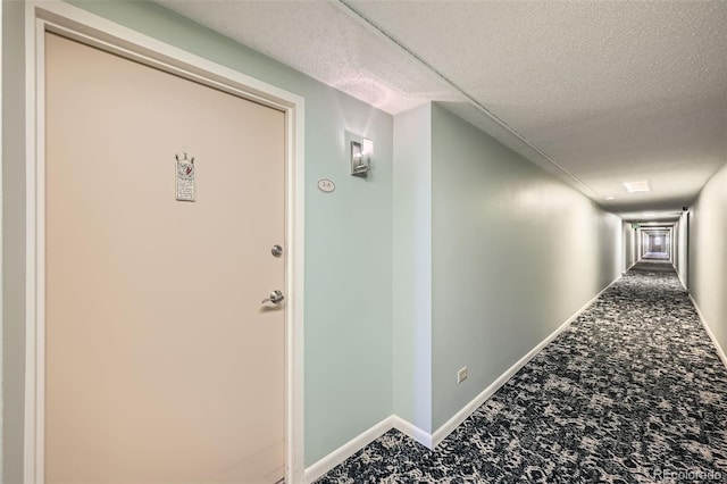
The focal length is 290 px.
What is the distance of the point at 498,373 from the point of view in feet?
9.10

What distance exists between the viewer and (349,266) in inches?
74.1

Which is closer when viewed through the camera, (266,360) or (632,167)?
(266,360)

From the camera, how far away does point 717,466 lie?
1.76 meters

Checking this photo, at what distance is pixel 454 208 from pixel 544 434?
174 centimetres

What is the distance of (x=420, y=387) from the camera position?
2.03 metres

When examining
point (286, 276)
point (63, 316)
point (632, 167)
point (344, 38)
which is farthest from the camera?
point (632, 167)

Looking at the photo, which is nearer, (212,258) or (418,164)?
(212,258)

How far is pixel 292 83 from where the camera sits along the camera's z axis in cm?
160

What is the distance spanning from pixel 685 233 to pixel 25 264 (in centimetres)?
1174

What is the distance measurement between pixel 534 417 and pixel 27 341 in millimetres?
2965

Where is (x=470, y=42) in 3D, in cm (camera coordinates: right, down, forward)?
(51, -95, 139)

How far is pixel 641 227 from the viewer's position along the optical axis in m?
15.2

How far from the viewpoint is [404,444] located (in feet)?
6.56

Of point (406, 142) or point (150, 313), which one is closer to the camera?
point (150, 313)

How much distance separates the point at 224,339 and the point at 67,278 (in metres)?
0.64

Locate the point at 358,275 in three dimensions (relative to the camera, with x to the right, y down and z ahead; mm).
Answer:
(-34, 222, 1936)

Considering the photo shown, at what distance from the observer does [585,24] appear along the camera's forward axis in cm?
125

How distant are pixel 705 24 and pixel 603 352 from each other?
11.8 feet

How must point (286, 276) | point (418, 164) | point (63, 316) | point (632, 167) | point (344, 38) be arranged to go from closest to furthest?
point (63, 316) < point (344, 38) < point (286, 276) < point (418, 164) < point (632, 167)

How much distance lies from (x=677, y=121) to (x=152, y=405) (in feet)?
12.4

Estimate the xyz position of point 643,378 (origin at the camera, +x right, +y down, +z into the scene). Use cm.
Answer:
(276, 135, 289)

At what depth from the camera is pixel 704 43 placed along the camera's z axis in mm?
1352
